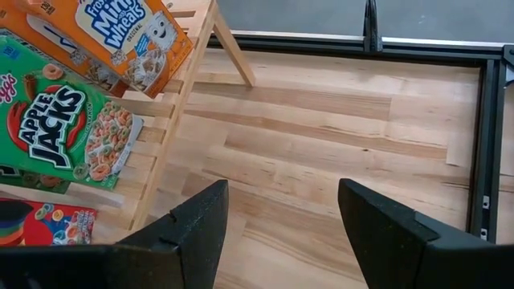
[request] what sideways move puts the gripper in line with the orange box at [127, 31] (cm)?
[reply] 12.1 cm to the left
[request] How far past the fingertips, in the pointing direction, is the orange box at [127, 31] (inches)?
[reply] approx. 5.3 in
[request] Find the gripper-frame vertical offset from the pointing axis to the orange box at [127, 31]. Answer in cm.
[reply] 6.8 cm up
